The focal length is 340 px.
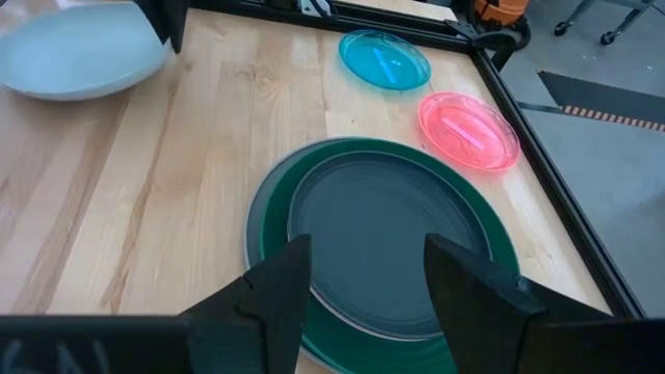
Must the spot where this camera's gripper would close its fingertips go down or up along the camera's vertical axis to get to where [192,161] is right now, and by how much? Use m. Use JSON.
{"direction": "up", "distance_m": 0.049}

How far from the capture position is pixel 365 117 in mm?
463

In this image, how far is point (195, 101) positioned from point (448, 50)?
0.474m

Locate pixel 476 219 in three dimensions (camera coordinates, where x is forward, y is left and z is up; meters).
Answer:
(0.349, -0.147, -0.031)

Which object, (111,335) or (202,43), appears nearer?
(111,335)

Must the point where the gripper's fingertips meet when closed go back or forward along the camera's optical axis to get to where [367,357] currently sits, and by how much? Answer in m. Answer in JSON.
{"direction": "forward", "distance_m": 0.134}

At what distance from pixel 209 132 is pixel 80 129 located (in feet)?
0.415

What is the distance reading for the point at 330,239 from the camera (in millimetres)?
313

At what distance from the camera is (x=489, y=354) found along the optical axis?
7.0cm

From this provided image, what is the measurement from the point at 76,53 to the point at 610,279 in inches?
26.50

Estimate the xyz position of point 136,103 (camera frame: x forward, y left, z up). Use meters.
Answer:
(0.385, 0.228, 0.100)

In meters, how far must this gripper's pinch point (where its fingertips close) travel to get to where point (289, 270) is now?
0.038

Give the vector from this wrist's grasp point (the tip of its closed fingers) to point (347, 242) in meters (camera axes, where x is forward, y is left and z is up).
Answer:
(0.208, -0.001, -0.031)

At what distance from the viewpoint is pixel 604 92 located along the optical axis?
2.723 metres

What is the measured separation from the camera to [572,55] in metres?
3.024

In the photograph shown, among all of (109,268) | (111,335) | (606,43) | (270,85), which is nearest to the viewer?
(111,335)

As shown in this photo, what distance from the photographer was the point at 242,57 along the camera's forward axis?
480 mm

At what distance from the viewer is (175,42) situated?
0.374m

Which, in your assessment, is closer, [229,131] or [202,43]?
[229,131]

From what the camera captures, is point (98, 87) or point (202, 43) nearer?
point (98, 87)

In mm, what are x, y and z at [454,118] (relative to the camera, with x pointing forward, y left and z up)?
(509, -181, 108)

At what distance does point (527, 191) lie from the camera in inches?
17.69

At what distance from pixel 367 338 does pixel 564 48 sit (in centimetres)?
380.3

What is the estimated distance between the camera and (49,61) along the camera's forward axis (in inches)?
15.09

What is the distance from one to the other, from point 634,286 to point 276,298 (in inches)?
83.91

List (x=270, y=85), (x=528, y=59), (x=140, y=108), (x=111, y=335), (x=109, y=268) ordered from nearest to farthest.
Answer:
(x=111, y=335) → (x=109, y=268) → (x=140, y=108) → (x=270, y=85) → (x=528, y=59)

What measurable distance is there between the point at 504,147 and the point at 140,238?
1.570 ft
